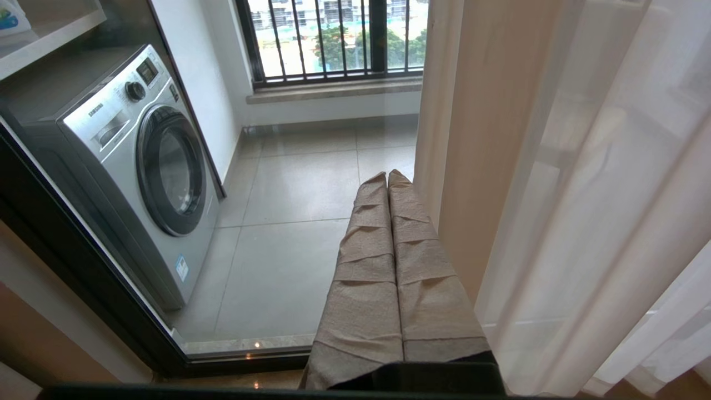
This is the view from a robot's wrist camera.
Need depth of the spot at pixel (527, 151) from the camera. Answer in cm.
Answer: 42.0
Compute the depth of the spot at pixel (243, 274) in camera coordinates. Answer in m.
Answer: 1.395
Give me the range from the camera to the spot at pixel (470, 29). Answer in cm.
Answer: 30.7
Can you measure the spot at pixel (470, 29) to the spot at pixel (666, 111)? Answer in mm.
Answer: 282
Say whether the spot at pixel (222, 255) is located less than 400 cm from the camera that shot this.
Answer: yep
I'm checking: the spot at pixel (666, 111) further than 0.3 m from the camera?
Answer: yep
